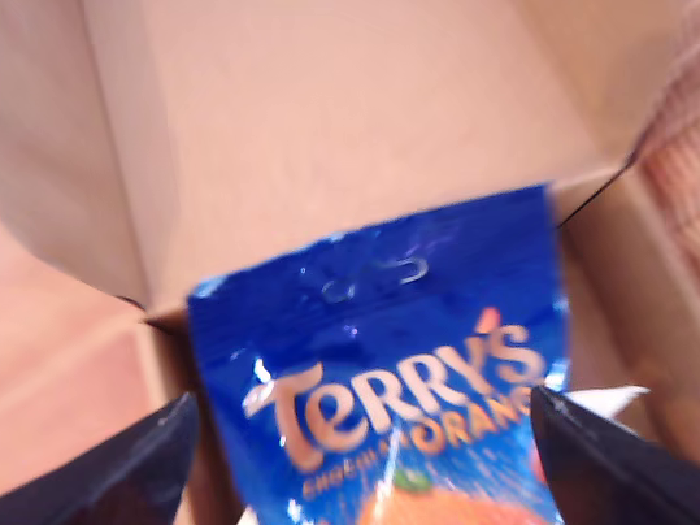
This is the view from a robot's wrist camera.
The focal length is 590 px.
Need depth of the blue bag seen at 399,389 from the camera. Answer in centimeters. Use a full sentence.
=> The blue bag seen at 399,389 is at a depth of 17.3 cm.
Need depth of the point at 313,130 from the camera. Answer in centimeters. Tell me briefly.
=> The point at 313,130 is at a depth of 26.2 cm.
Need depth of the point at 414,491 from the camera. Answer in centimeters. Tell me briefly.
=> The point at 414,491 is at a depth of 17.1 cm.
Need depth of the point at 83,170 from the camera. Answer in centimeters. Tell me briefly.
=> The point at 83,170 is at a depth of 22.8 cm.
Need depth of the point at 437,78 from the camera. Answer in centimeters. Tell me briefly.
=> The point at 437,78 is at a depth of 27.0 cm.
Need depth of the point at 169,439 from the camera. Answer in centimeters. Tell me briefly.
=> The point at 169,439 is at a depth of 11.2 cm.
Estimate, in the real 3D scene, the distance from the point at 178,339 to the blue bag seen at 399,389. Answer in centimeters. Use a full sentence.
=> The point at 178,339 and the blue bag seen at 399,389 sit about 11.3 cm from each other.
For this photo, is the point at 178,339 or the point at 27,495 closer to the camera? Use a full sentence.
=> Of the point at 178,339 and the point at 27,495, the shallower in depth is the point at 27,495.
